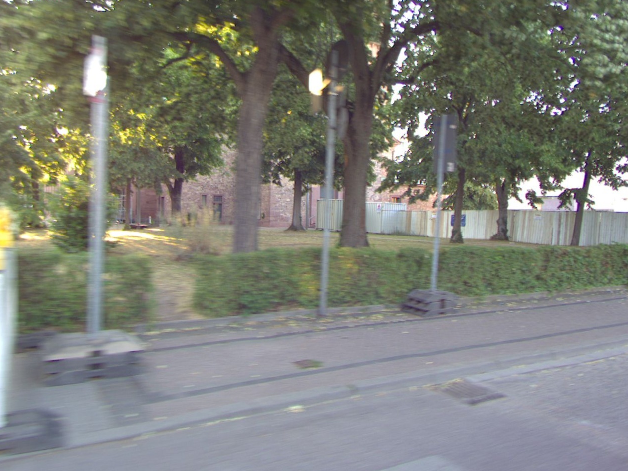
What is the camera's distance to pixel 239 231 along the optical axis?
7523 millimetres

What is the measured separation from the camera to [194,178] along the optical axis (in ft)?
145

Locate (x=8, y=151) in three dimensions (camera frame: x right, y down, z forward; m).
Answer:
(-10.92, -2.88, 16.38)

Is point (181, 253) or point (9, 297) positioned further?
point (181, 253)

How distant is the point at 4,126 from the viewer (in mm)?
16182

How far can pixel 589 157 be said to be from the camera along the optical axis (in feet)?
90.7

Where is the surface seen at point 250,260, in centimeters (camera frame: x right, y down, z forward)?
(-89, 33, 678)

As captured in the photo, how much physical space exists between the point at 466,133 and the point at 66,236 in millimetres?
15838

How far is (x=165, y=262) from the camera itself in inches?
435

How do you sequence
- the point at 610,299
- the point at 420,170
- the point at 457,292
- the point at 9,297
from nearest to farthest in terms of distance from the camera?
1. the point at 9,297
2. the point at 457,292
3. the point at 610,299
4. the point at 420,170

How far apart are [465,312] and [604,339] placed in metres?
1.79

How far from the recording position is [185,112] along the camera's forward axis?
14401mm

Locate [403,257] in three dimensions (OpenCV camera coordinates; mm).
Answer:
(1499, 361, 8576)

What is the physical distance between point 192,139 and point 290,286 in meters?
31.6

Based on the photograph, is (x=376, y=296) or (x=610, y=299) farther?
(x=610, y=299)

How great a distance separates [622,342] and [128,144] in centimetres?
2773

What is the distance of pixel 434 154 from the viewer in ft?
26.5

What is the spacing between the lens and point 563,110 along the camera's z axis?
15281mm

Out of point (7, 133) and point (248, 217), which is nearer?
point (248, 217)

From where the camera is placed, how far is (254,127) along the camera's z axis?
23.7 feet

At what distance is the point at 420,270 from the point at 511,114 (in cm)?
1001

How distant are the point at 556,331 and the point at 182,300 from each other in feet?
16.8

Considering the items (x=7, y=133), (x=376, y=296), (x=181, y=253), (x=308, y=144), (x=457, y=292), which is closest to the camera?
(x=376, y=296)
